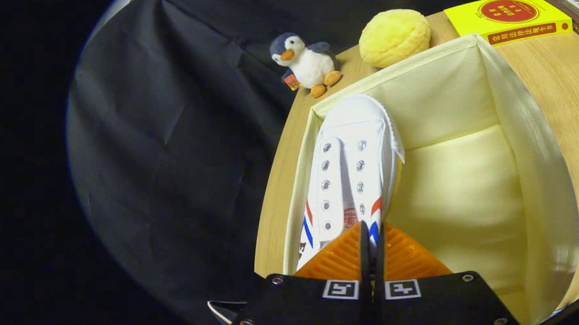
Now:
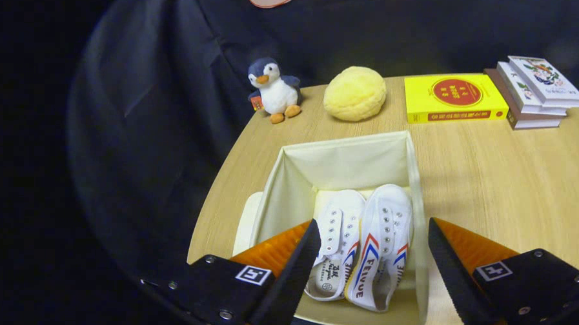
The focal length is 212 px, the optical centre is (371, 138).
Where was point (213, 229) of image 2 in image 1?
[274, 229]
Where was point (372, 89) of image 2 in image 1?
[411, 23]
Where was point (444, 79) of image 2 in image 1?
[488, 2]
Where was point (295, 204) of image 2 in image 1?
hidden
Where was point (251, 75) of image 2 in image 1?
[274, 55]
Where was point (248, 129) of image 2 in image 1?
[293, 113]
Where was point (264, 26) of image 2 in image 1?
[274, 11]
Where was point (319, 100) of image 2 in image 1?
[357, 56]
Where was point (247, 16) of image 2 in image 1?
[251, 9]
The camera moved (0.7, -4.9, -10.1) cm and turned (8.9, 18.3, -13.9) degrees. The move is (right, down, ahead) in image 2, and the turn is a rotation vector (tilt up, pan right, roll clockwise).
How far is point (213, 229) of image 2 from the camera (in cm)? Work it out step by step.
In image 1: (274, 229)
Lens distortion: too large to triangulate
Depth by eye ≈ 39.0 cm
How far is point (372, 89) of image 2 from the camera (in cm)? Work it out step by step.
In image 1: (411, 23)
Lens distortion: too large to triangulate
Depth by eye ≈ 50.9 cm
